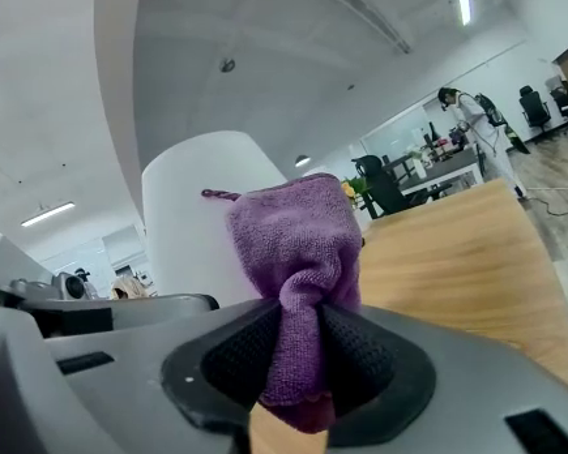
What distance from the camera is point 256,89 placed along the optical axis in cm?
352.1

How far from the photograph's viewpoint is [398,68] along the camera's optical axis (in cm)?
381.4

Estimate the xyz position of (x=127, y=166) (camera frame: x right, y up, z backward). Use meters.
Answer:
(-1.725, 0.613, -1.786)

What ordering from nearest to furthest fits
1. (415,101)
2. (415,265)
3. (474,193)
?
(415,265) → (474,193) → (415,101)

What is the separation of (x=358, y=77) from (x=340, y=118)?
4.749 ft

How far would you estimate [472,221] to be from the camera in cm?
45.6

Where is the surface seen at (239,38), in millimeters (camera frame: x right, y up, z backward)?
(-718, 2760, -2127)

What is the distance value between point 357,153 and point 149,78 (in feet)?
20.305

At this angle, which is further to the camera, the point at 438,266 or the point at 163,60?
the point at 163,60

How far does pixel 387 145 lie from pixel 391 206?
5757 millimetres

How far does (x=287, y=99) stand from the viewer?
172.80 inches

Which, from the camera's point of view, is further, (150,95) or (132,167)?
(150,95)

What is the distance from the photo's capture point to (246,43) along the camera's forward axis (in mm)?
2273

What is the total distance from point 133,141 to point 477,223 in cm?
235.2

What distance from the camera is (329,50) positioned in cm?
300.8

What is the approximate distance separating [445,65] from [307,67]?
3.557 m

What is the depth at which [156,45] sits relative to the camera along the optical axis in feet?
5.430

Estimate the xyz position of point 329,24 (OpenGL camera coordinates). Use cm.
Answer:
(73.8, 346.6, -228.7)

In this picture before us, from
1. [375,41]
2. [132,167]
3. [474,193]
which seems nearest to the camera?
[474,193]

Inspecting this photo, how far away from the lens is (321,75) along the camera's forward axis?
3805mm

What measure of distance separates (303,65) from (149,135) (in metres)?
3.501

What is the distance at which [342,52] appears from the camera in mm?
3176

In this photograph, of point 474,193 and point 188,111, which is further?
point 188,111
